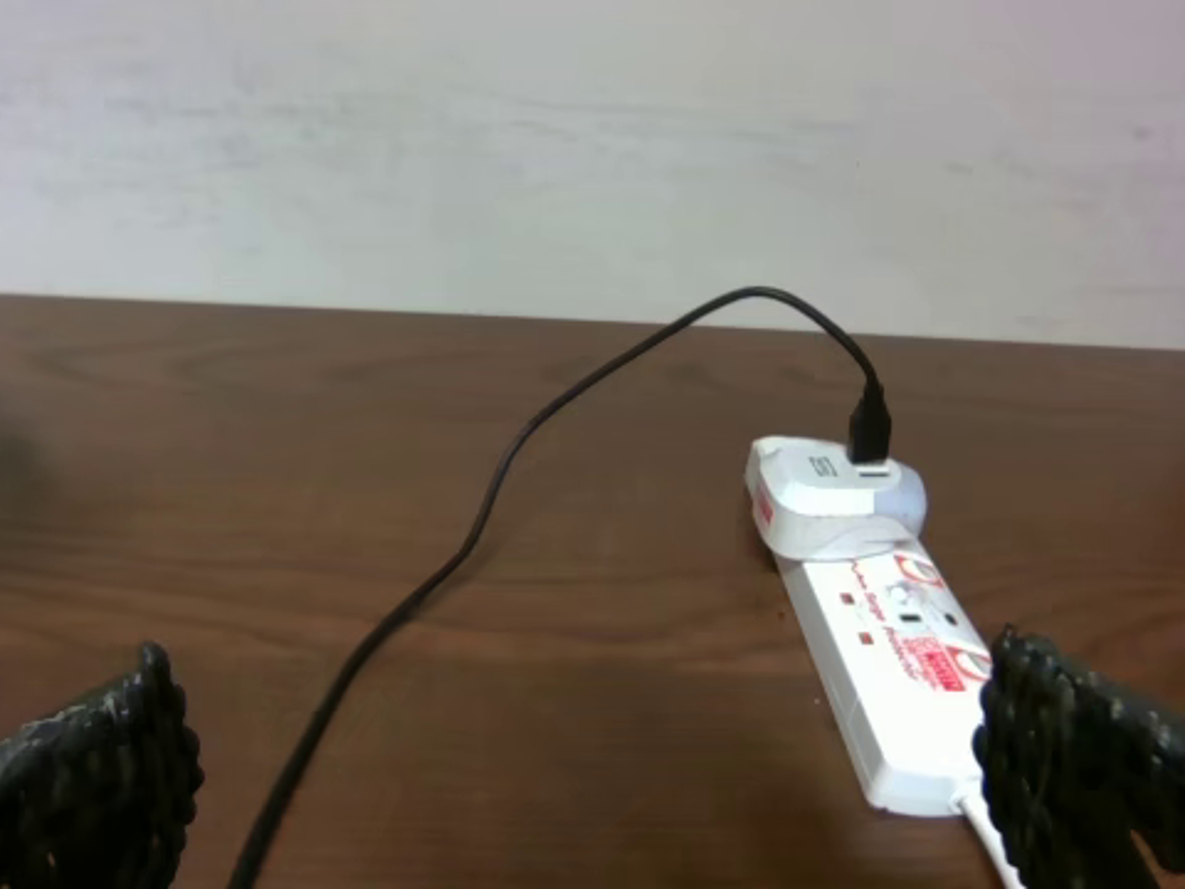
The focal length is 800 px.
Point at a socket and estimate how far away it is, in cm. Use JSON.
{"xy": [904, 665], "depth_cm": 29.4}
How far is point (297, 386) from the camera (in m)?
0.51
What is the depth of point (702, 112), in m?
0.55
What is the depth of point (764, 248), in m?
0.59
